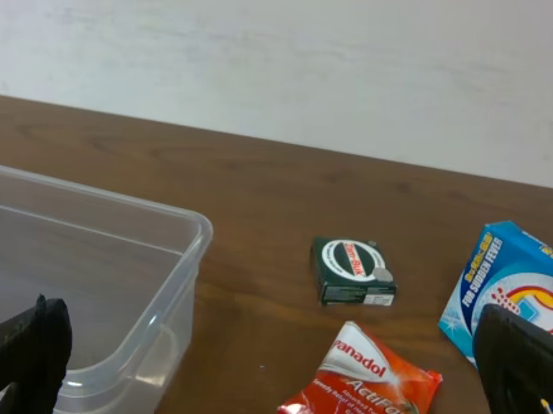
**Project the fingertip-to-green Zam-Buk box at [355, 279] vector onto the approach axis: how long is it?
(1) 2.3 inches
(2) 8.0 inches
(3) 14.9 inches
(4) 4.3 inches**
2

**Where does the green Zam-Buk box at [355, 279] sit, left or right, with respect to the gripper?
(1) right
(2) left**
1

